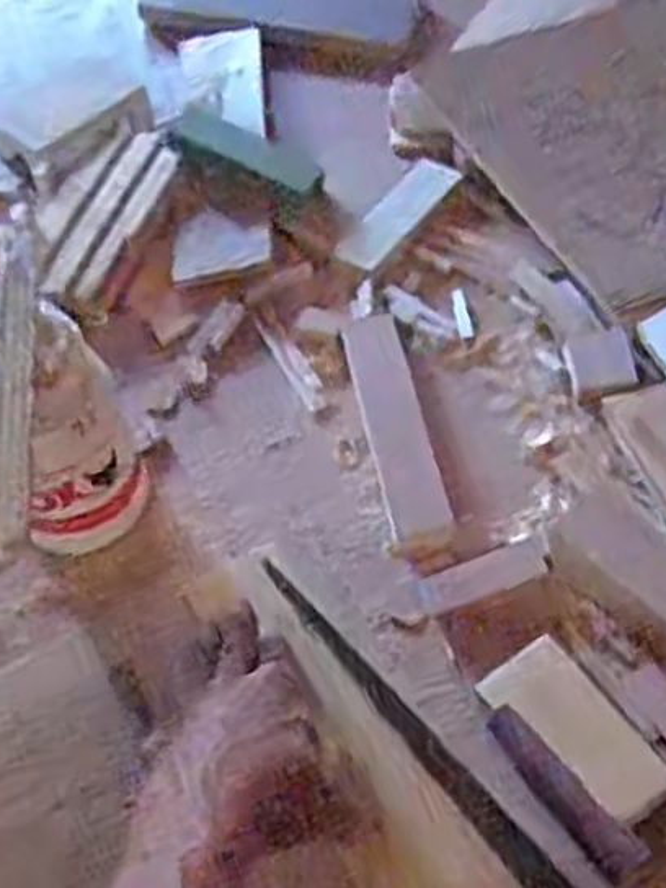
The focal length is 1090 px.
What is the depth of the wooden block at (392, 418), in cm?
68.5
